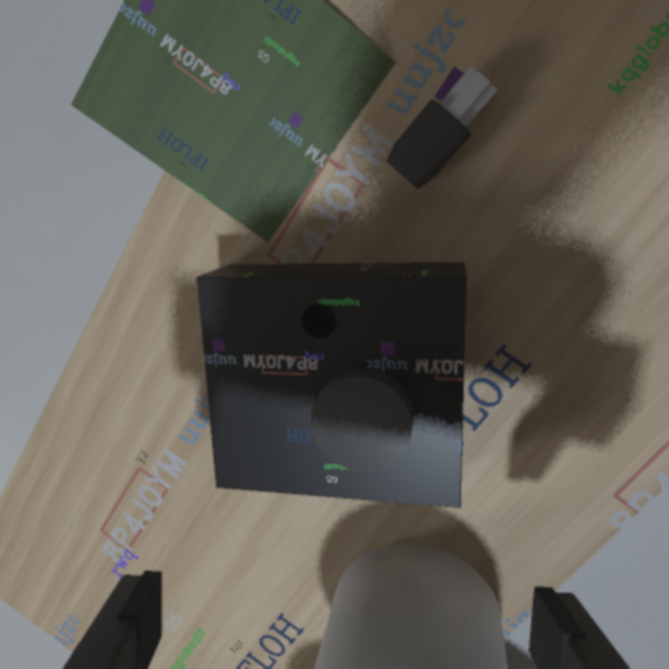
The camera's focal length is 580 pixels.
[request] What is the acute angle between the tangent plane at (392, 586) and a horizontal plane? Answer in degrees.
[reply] 90
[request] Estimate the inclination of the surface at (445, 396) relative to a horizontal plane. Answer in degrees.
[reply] 0
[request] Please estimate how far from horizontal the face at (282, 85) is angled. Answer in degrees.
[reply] 15
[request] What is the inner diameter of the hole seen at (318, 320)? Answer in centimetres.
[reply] 1.3
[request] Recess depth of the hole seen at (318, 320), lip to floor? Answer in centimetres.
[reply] 2.1
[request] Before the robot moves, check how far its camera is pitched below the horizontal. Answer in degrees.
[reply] 72
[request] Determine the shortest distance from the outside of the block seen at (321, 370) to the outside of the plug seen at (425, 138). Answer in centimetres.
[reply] 2.7
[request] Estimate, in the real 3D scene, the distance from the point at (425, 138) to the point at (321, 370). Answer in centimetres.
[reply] 8.6
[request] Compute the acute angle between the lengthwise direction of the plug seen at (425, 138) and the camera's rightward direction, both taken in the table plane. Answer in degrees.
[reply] 50
